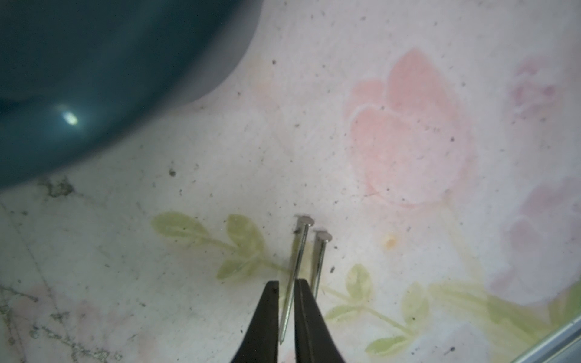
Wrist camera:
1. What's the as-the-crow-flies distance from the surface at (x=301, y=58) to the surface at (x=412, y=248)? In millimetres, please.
103 mm or so.
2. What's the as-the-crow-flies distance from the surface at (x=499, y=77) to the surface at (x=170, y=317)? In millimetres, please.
189 mm or so.
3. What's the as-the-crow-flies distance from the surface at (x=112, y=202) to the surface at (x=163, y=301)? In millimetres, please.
53 mm or so.
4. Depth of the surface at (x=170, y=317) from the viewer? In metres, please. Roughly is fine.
I'd estimate 0.11 m.
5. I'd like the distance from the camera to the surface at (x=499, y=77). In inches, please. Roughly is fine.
The surface at (x=499, y=77) sits about 3 in away.
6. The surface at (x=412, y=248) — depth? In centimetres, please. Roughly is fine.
Roughly 11 cm.
